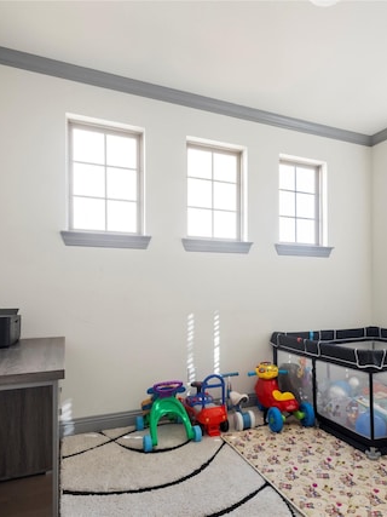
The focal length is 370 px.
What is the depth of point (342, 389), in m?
2.70
